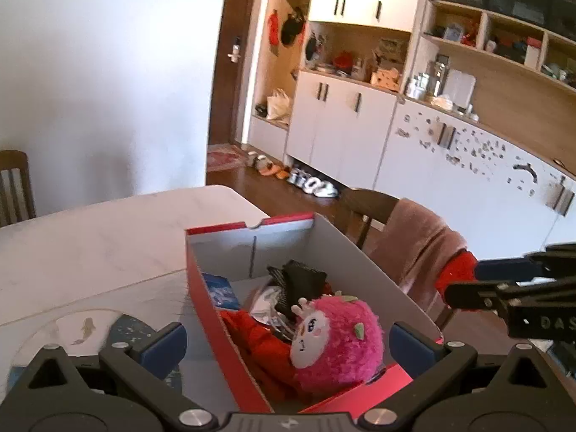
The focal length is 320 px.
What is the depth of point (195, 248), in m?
0.427
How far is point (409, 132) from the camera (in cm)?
187.2
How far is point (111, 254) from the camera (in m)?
0.496
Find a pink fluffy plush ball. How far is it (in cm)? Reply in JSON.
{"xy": [337, 346], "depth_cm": 24.9}
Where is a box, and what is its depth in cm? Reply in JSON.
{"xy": [239, 252], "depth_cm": 46.9}
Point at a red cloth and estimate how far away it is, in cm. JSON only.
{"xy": [264, 353], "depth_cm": 28.8}
